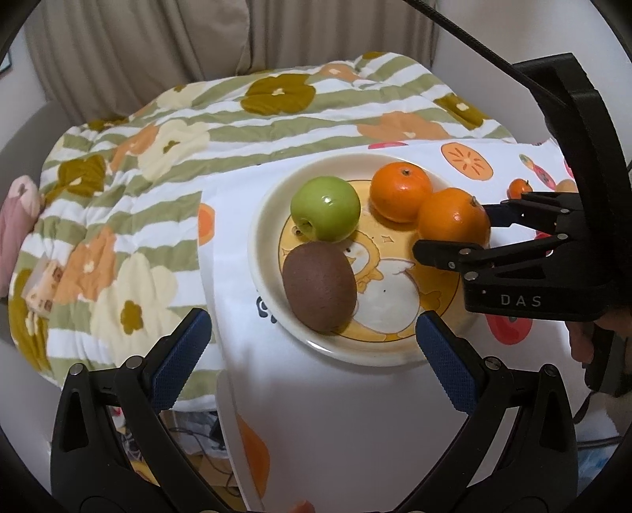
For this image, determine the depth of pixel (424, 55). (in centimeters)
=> approx. 97.6 cm
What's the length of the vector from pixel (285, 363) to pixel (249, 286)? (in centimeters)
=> approx. 6.8 cm
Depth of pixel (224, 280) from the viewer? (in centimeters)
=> approx. 19.2 cm
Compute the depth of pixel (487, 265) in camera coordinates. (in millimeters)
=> approx. 107 mm
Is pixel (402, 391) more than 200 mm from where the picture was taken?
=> no
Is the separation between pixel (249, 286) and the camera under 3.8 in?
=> no
